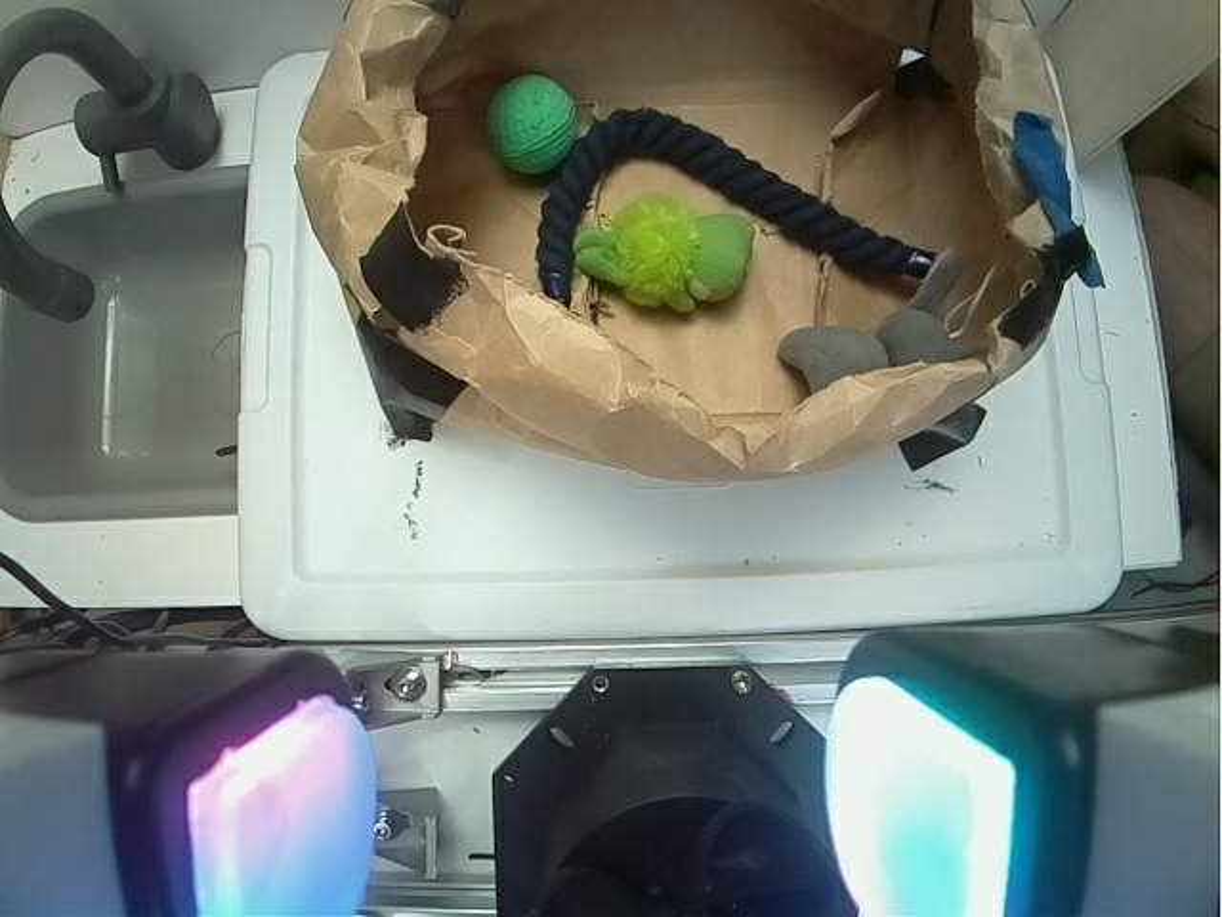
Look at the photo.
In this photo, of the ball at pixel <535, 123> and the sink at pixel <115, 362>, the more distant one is the sink.
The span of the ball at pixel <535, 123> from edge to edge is four centimetres.
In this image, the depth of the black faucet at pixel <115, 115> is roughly twenty-nine centimetres.
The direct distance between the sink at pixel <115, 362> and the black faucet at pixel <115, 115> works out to fifteen centimetres.
